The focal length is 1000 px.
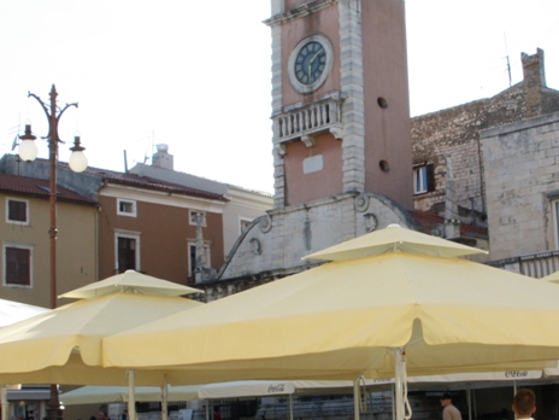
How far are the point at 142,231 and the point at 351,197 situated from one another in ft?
43.3

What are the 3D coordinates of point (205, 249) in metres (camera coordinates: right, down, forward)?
(-3.10, 1.65, 42.30)

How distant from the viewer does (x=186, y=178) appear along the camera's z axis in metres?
47.8

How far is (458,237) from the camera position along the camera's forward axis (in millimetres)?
27807

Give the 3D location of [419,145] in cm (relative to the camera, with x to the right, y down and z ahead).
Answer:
(577, -264, 4124)

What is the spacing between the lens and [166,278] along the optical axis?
40.7 meters

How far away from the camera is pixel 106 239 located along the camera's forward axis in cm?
3898

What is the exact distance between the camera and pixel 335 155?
3055 centimetres

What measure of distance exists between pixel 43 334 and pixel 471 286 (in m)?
4.18

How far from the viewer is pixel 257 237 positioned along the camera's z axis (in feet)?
106

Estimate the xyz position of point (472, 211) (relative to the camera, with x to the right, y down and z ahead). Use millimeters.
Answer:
(6442, 61, 33273)

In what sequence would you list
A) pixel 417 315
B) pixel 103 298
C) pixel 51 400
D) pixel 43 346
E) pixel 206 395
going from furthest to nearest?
pixel 51 400, pixel 206 395, pixel 103 298, pixel 43 346, pixel 417 315

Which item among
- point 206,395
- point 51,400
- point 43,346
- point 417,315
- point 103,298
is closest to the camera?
point 417,315

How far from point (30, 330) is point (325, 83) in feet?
73.0

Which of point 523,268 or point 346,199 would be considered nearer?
point 523,268

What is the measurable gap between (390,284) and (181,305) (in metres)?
4.69

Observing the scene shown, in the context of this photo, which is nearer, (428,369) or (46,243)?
(428,369)

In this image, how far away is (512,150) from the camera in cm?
2701

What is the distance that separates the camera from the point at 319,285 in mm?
7463

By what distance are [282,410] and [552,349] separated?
2148 centimetres

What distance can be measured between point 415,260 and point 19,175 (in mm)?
34711

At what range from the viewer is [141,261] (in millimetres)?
39890
